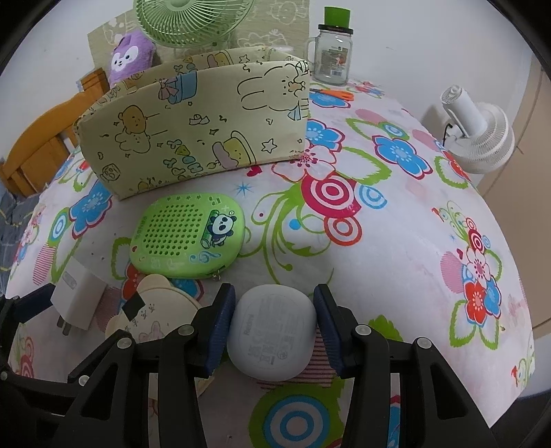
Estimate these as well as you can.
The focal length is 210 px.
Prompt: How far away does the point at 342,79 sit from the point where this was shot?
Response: 33.6 centimeters

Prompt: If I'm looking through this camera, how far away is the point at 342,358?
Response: 6.5 centimeters

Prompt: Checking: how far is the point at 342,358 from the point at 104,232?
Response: 21.0 centimeters

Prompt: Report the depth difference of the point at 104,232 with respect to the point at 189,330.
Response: 8.0 centimeters

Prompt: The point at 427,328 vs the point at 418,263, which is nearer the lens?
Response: the point at 427,328

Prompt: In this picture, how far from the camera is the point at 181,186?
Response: 17.9 centimeters

